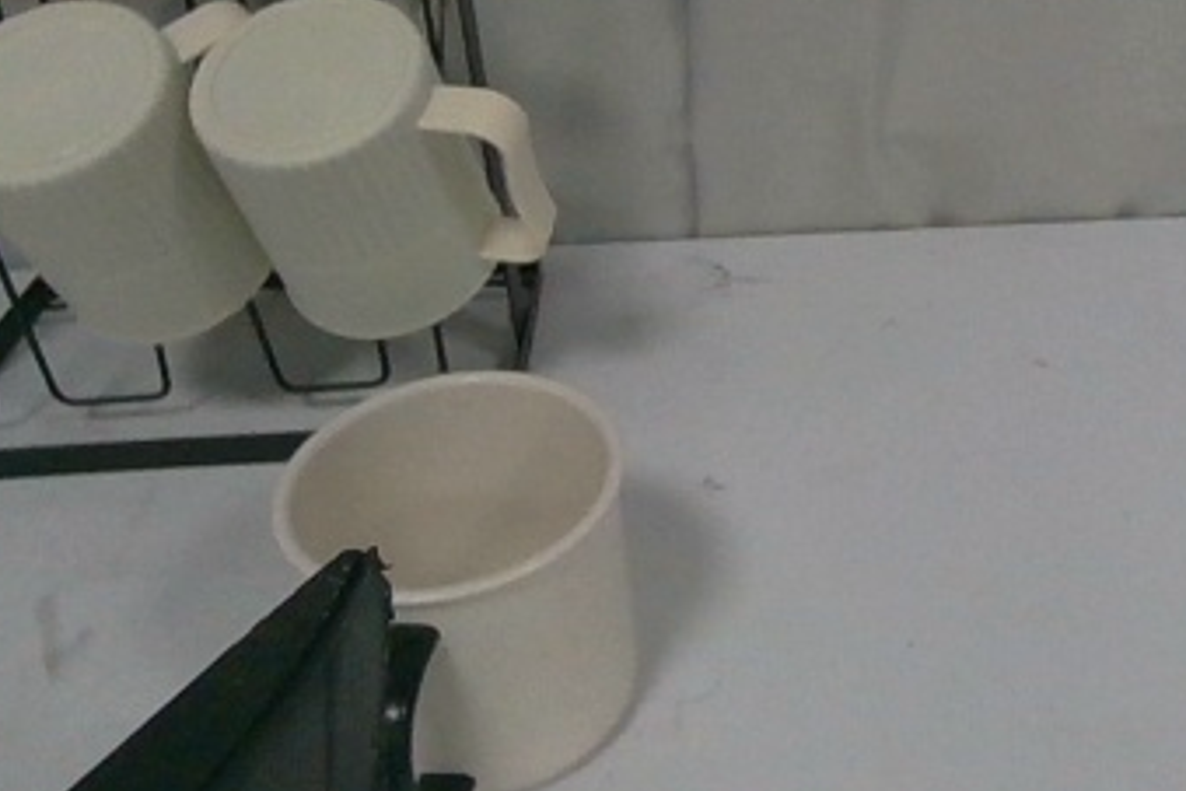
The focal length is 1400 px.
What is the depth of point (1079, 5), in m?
0.574
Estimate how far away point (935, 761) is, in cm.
39.8
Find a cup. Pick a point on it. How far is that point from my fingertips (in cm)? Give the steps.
Where the fingertips would meet: at (899, 557), depth ≈ 10.0 cm
Cup: at (481, 481), depth ≈ 43.5 cm
Ahead = object depth - fingertip depth = 43.5 - 10.0 = 33.5 cm
Right of the fingertips ≈ -10.4 cm
Down from the fingertips ≈ 5.1 cm
Straight-line distance = √(ahead² + right² + down²) = √(33.5² + (-10.4)² + 5.1²) = 35.4 cm
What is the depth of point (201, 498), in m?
0.502
